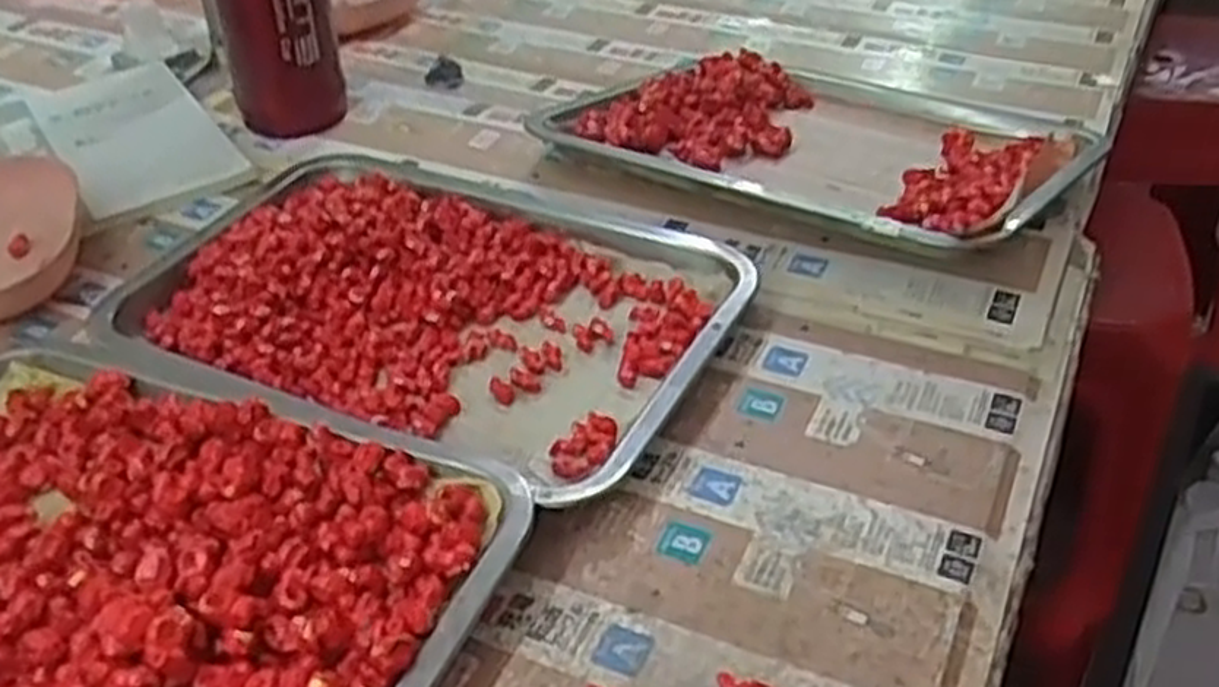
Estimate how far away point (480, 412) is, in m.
0.581
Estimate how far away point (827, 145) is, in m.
0.714
